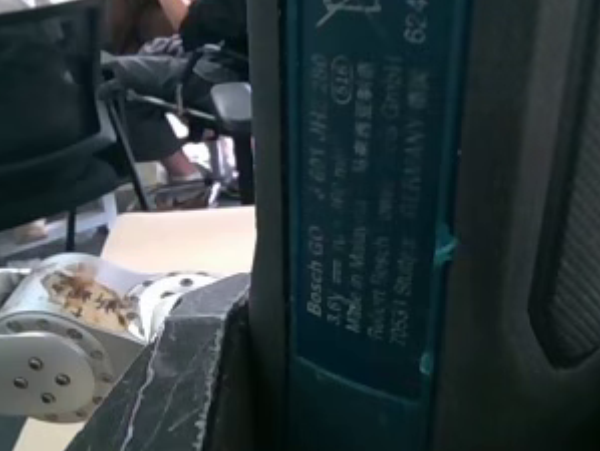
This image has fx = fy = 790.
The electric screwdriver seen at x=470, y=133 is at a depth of 6 cm.
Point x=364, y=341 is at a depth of 7 cm.
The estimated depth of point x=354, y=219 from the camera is 6 cm.
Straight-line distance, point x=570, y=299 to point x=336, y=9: 3 cm.
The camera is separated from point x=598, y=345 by 7 cm.
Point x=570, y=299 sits 6 cm from the camera.
